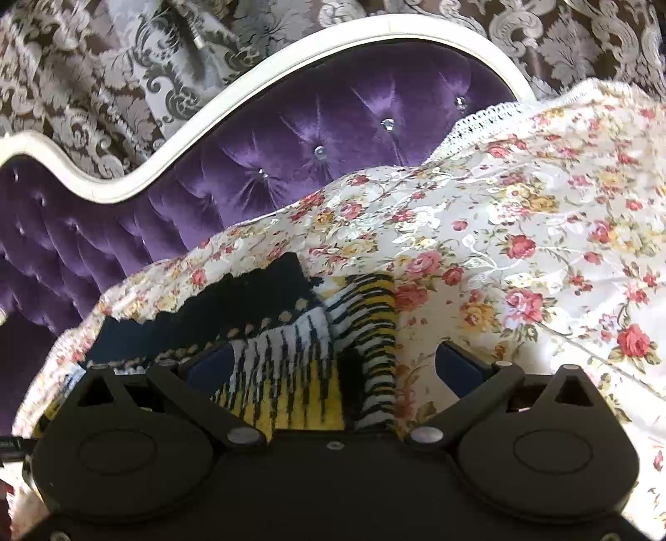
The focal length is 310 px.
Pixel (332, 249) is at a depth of 0.28 m.
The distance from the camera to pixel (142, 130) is 0.41 m.
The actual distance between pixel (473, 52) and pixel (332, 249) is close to 0.32 m.
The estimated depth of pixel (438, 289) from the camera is 0.19 m.
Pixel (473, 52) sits 0.30 m from the camera.
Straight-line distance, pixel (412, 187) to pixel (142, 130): 0.45 m.
